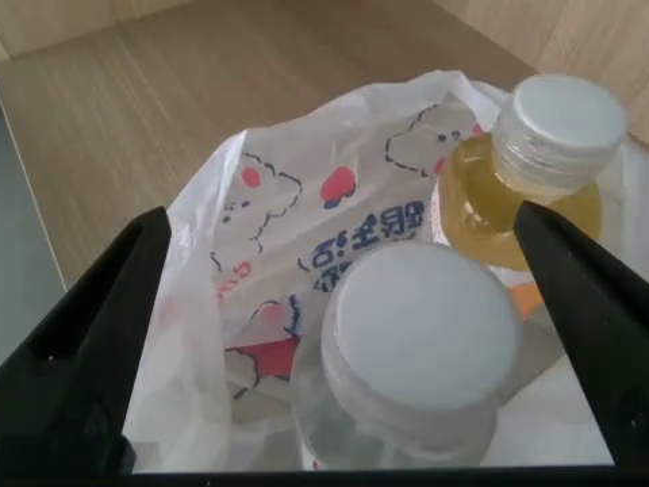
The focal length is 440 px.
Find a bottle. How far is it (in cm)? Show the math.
Pixel: (537, 161)
Edges: (502, 266), (555, 74)
Span in pixels = √((555 - 502)² + (266 - 74)²) = 199 px
True span ≈ 7.0 cm
Distance from the camera = focal length × true span / span in pixels = 440 × 7.0 / 199 = 15.5 cm
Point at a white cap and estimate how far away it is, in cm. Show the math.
Pixel: (560, 133)
Edges: (556, 187), (565, 76)
Span in pixels = √((565 - 556)² + (187 - 76)²) = 111 px
True span ≈ 3.9 cm
Distance from the camera = focal length × true span / span in pixels = 440 × 3.9 / 111 = 15.5 cm
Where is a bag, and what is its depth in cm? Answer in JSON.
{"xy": [308, 191], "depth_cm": 25.3}
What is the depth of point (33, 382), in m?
0.069
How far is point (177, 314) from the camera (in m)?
0.200
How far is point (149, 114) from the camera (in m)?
0.406
